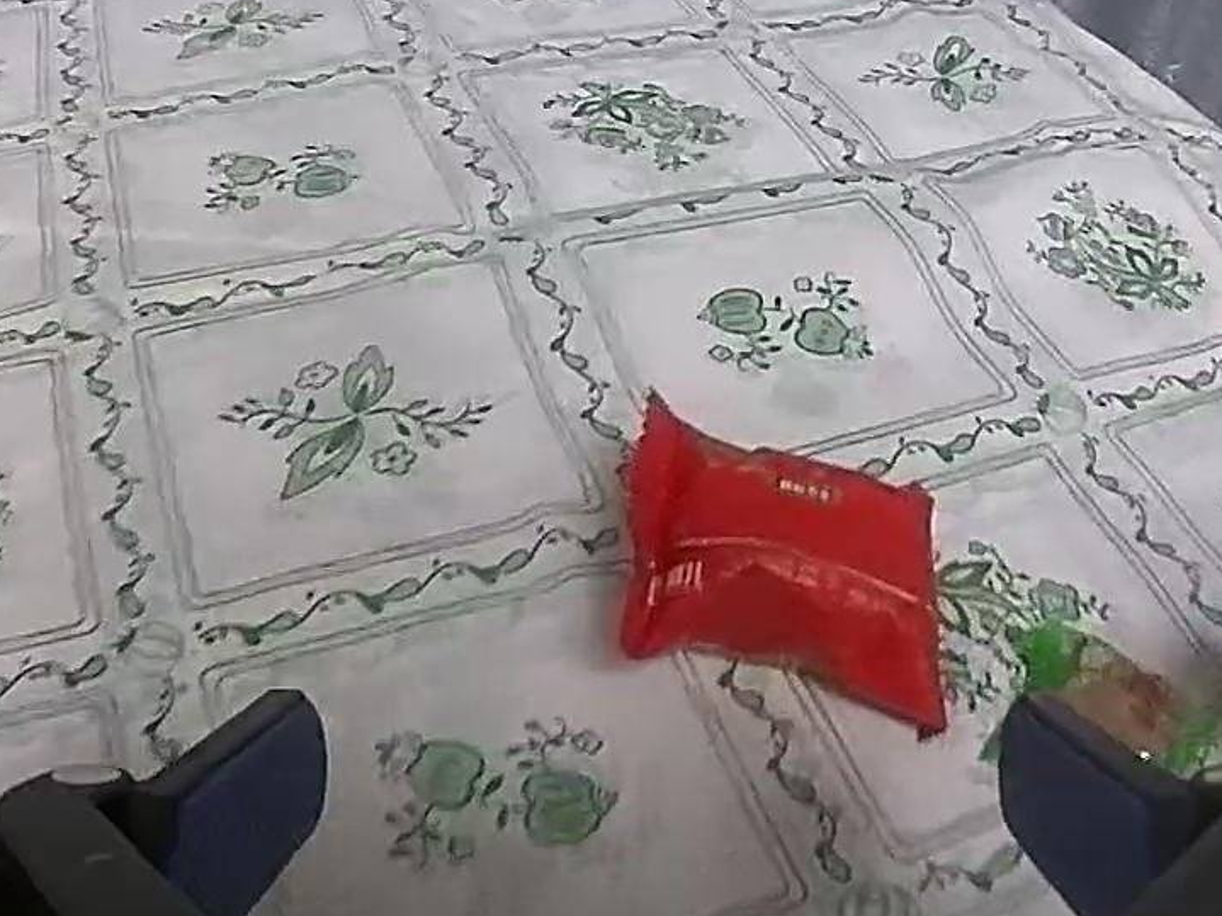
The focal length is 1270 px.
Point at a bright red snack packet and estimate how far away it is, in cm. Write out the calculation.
Location: (779, 578)
Opposite edges: (624, 523), (937, 606)
Size in pixels = √((937 - 624)² + (606 - 523)²) = 324 px
True size ≈ 5.7 cm
Depth = focal length × true size / size in pixels = 1270 × 5.7 / 324 = 22.3 cm
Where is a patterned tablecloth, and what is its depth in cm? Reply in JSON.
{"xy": [288, 209], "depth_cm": 30.4}
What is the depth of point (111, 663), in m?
0.209
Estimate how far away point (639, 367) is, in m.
0.280
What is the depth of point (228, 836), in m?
0.113
